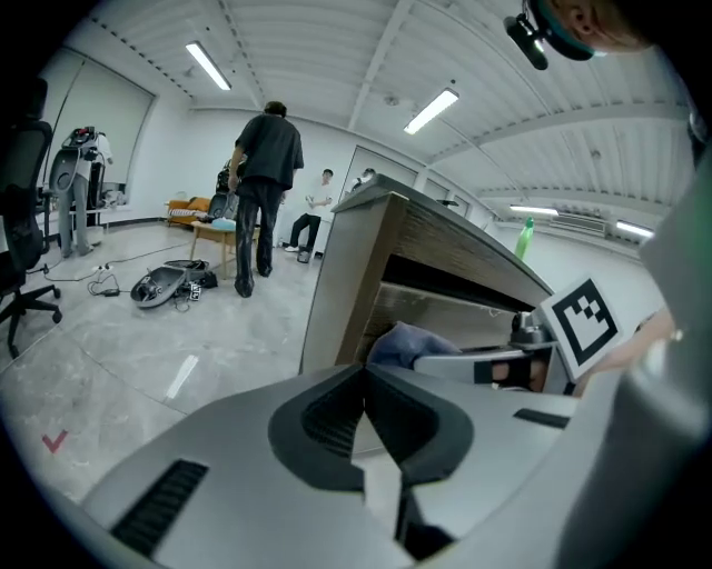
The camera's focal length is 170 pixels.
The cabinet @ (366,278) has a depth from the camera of 15.8 centimetres.
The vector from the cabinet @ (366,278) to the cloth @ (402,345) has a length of 7.5 centimetres.
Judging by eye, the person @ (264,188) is 112.2 centimetres from the camera.
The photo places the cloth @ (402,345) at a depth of 15.9 centimetres.
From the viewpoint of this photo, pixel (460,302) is 20.9 centimetres away.
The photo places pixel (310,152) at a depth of 282.0 centimetres.
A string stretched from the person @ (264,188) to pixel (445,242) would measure 145.6 centimetres.
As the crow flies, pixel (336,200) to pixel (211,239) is 262.9 centimetres.
